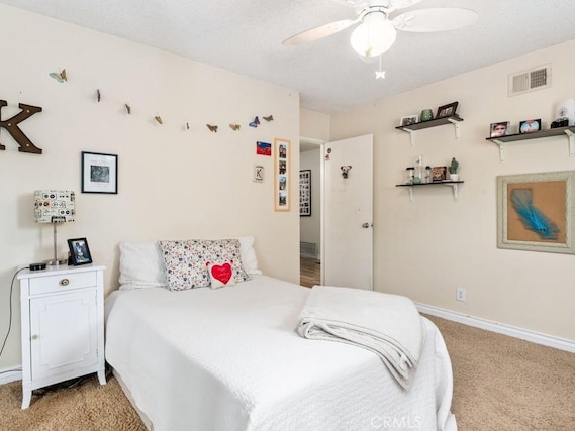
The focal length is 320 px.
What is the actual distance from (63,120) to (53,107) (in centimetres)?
10

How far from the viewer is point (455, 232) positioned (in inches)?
124

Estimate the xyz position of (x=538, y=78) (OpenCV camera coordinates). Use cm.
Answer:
(205, -113, 261)

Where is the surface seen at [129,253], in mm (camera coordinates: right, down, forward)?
(-1148, 279, 2314)

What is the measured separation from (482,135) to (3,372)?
13.5 feet

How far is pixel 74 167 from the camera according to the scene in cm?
223

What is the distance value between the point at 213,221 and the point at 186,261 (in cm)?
68

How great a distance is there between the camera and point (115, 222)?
7.85ft

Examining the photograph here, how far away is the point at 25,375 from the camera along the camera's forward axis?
1.74 meters

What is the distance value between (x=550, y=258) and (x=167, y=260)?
118 inches

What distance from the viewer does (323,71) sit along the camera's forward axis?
9.70 feet

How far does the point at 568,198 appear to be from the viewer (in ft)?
8.09

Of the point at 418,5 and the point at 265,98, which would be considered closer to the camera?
the point at 418,5

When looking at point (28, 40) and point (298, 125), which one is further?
point (298, 125)

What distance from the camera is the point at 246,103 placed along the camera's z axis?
123 inches

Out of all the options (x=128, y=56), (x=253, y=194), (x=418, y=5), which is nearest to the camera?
(x=418, y=5)

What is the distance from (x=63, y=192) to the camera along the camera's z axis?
2.00m

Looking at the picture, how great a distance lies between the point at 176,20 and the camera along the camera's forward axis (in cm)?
217

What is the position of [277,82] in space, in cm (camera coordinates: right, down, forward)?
(-10, -136, 324)

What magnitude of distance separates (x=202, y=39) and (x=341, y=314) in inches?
87.7

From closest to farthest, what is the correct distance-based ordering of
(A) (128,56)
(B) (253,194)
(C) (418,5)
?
(C) (418,5), (A) (128,56), (B) (253,194)

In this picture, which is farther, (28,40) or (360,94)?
(360,94)

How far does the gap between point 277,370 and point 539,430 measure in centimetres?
148
